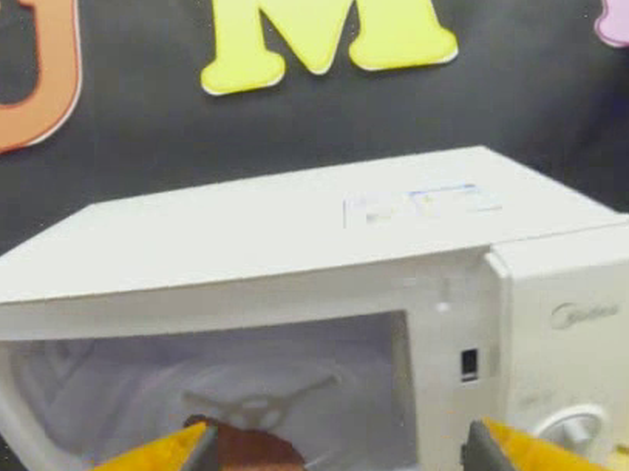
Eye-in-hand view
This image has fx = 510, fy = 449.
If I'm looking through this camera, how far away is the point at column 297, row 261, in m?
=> 0.229 metres.
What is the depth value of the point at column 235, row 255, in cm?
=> 25.4 centimetres.
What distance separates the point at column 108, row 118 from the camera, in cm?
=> 63.6 centimetres.
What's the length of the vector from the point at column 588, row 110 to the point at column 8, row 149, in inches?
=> 34.0 inches.
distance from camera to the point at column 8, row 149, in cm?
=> 64.3 centimetres.
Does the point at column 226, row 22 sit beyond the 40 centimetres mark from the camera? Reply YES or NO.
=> YES.
